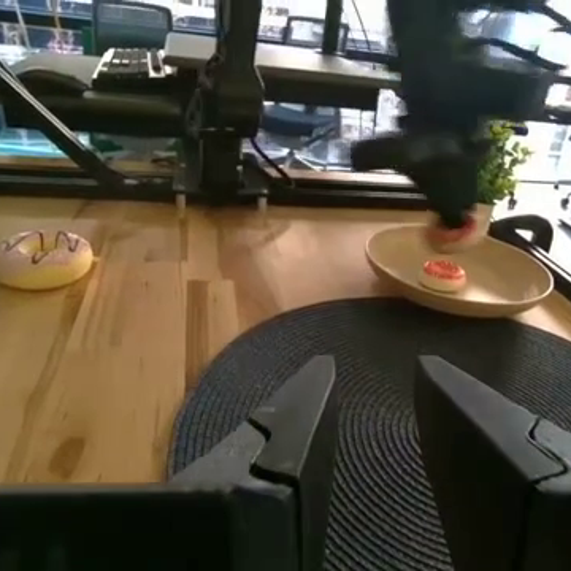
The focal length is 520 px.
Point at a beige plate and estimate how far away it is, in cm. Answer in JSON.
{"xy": [509, 283], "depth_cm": 55.7}
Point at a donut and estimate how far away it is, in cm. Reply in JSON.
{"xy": [42, 260], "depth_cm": 45.0}
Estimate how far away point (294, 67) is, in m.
1.028
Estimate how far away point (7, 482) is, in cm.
28.2
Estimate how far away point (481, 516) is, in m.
0.072
